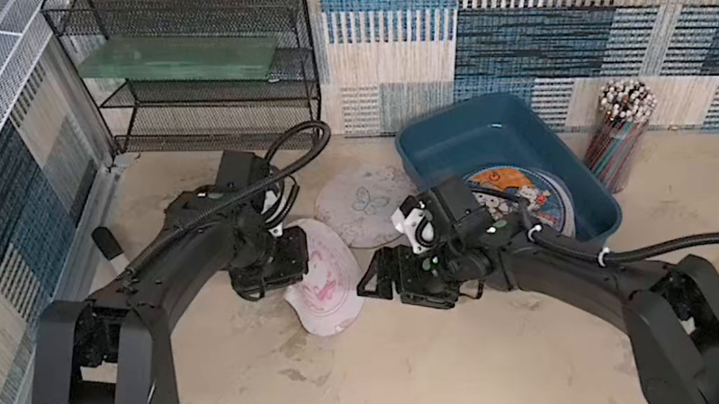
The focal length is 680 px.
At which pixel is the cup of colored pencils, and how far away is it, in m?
(626, 104), 1.024 m
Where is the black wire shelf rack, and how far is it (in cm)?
(189, 54), 99.2 cm
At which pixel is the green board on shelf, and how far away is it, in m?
(123, 58), 0.997 m
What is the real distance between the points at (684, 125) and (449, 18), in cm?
50.4
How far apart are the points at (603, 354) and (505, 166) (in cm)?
34.2
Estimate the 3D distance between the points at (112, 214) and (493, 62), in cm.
70.0
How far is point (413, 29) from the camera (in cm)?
110.5
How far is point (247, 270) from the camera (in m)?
0.822
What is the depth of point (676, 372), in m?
0.554
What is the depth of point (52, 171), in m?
1.103
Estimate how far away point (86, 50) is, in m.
1.102
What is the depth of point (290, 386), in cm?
94.6
